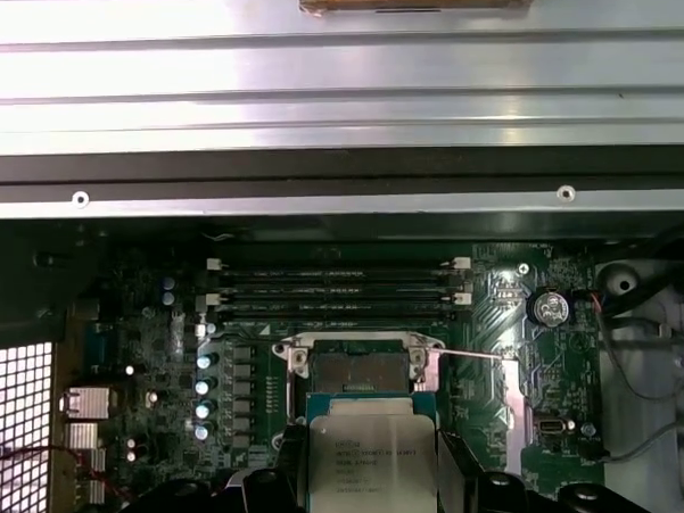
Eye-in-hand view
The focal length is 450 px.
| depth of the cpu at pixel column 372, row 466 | 14.8cm. |
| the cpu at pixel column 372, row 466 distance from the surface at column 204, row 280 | 16.6cm. |
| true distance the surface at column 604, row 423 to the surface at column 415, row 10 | 29.3cm. |
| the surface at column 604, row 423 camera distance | 27.4cm. |
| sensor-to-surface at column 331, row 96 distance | 30.4cm. |
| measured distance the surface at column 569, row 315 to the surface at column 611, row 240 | 5.1cm. |
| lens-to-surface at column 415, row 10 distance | 30.5cm. |
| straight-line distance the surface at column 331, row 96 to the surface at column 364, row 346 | 16.6cm. |
